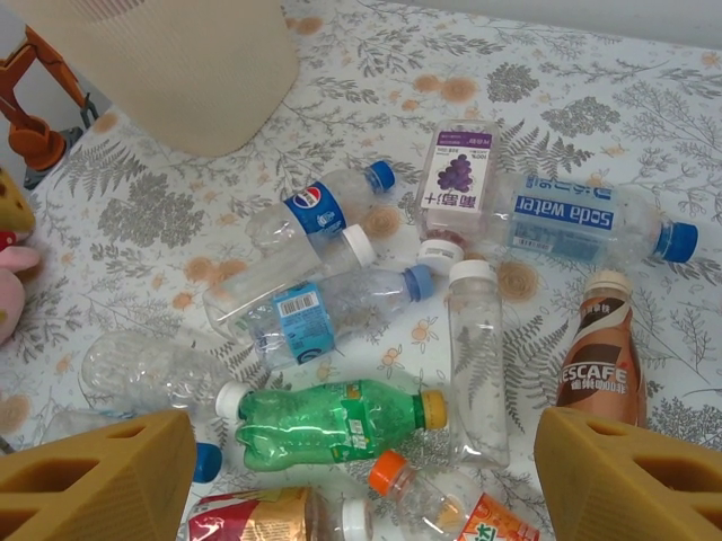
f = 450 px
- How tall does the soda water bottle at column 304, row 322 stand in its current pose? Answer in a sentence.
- Its top is 7.6 cm up.
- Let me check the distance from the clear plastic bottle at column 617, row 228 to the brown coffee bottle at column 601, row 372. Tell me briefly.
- Just about 11.9 cm.
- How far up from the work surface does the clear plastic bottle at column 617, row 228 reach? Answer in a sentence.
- It stands 6.0 cm high.
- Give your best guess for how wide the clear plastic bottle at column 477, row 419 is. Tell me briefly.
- Looks like 3.7 cm.
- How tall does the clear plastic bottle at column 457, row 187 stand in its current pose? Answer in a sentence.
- I'd say 4.3 cm.
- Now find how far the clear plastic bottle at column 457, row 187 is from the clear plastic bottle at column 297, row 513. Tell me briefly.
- ~29.9 cm
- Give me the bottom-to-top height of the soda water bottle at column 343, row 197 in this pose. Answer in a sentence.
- It stands 6.4 cm high.
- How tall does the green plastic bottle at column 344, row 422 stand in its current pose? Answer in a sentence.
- It stands 6.1 cm high.
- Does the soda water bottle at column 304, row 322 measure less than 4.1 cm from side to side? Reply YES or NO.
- NO
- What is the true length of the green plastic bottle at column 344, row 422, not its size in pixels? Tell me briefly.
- About 16.0 cm, I think.
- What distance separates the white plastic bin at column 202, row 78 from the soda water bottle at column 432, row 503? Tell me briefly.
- 45.0 cm
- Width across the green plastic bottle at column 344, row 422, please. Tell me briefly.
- Looks like 5.7 cm.
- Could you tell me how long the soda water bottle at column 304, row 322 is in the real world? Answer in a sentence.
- It comes to about 16.0 cm.
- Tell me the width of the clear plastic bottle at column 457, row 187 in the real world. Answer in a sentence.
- I'd estimate 6.9 cm.
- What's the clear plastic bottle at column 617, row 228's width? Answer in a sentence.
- I'd estimate 6.4 cm.
